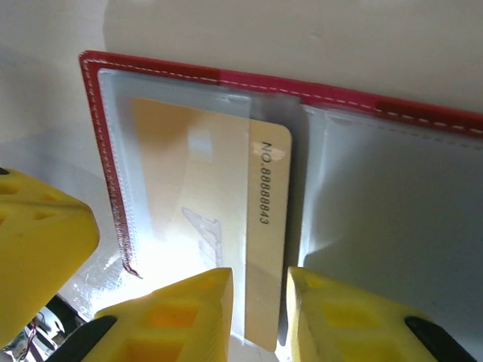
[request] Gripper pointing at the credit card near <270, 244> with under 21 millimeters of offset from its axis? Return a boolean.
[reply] true
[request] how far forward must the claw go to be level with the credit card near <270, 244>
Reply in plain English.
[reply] For the fingertips to be even with the credit card near <270, 244>, the arm must advance 0.3 inches.
